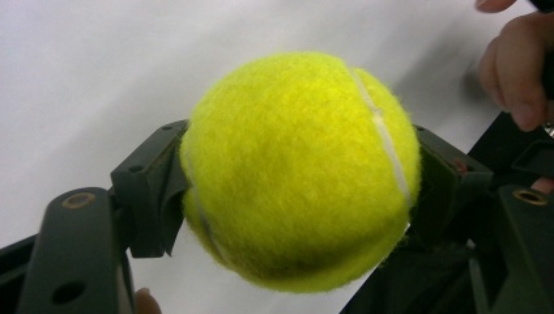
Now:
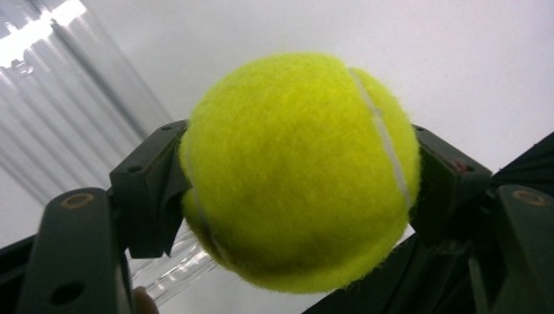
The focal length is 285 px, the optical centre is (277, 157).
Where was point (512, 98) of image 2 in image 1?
hidden
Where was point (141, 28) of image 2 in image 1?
out of view
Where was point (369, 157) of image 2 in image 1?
moved
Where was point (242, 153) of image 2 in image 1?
moved
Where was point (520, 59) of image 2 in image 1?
hidden
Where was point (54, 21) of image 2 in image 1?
out of view
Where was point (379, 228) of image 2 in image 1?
on the gripper
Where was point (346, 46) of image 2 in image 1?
hidden
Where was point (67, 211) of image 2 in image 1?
on the gripper
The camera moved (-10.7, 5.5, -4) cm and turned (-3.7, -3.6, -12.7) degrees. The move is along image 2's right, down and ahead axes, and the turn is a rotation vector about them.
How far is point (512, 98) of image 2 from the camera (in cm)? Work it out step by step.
In image 1: hidden, so can't triangulate
Depth: about 22.8 cm
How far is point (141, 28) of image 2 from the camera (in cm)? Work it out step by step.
In image 1: out of view, so can't triangulate
Depth: about 16.3 cm
